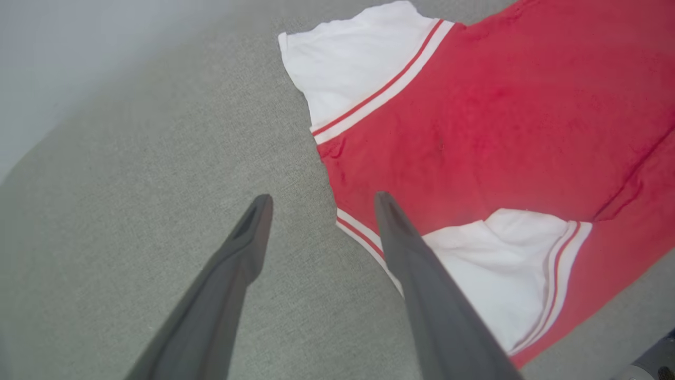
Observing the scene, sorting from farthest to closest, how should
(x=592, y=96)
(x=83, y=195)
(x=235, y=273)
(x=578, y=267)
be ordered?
(x=83, y=195)
(x=592, y=96)
(x=578, y=267)
(x=235, y=273)

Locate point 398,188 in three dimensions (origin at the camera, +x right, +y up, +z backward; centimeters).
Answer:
(5.1, -0.6, -21.7)

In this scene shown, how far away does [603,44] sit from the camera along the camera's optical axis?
234 mm

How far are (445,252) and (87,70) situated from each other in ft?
1.987

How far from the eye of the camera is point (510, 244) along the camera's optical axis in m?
0.184

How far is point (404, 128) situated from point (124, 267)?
0.289m

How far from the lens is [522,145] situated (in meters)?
0.219

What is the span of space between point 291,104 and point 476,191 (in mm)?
185

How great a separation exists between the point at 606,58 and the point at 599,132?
0.079m

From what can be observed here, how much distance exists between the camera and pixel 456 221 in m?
0.203

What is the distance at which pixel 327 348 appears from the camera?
20.0 cm

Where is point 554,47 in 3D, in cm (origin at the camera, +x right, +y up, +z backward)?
(20.6, 12.8, -23.7)

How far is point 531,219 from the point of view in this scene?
0.617 feet

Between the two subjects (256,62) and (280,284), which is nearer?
(280,284)

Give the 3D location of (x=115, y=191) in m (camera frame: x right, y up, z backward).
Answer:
(-0.228, -0.011, -0.255)

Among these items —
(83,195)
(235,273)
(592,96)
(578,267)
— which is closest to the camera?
(235,273)

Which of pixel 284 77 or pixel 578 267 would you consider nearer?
pixel 578 267

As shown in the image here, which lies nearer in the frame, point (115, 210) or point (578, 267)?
point (578, 267)

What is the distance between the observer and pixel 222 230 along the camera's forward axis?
228mm

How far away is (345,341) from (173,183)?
0.698 feet

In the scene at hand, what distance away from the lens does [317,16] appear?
11.05 inches

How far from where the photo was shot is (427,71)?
0.243 m

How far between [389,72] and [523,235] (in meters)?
0.177
